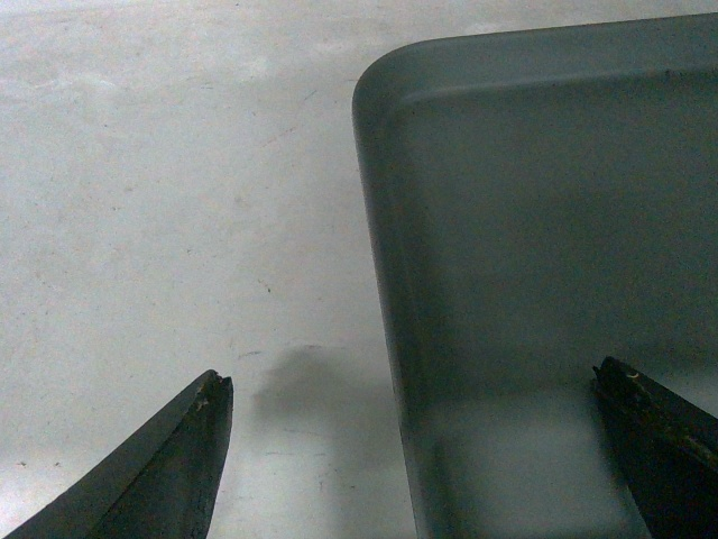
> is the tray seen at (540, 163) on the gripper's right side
yep
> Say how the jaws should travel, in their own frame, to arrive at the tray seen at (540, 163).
right 4.7 cm / up 2.8 cm / forward 6.9 cm
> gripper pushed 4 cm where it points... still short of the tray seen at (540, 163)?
yep
